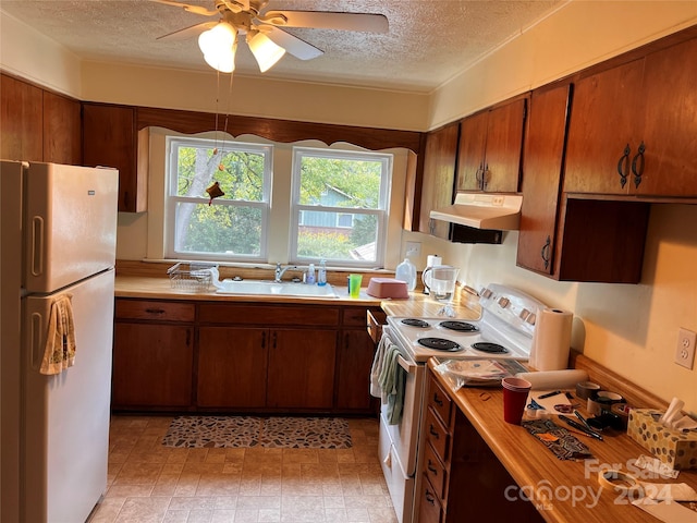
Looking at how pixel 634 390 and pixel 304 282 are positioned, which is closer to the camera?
pixel 634 390

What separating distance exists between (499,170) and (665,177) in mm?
1169

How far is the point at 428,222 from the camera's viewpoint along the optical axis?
3629mm

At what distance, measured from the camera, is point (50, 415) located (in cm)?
191

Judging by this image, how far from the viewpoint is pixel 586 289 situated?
6.96 ft

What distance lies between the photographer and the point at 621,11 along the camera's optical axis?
5.58ft

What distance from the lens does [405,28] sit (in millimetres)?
2455

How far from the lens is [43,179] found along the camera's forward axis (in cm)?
179

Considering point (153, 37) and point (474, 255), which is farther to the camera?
point (474, 255)

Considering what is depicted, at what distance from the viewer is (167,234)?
154 inches

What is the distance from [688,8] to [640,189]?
486 millimetres

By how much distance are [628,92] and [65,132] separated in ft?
10.5

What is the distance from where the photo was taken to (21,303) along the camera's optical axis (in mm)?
1840

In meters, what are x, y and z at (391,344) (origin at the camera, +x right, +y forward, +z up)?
(0.22, 2.59, -0.42)

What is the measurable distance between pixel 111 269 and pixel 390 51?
1.86 m

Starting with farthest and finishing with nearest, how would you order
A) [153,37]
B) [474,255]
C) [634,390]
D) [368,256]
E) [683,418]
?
[368,256], [474,255], [153,37], [634,390], [683,418]

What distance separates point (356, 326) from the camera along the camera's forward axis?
3480mm

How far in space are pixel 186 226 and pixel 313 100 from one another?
4.40 feet

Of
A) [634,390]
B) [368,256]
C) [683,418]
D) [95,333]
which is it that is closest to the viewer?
[683,418]

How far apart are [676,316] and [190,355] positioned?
2.76 metres

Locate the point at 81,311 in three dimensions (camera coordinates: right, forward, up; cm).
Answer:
(-108, 209, -20)

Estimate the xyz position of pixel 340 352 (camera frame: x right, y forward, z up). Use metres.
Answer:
(-0.06, 3.49, -0.61)
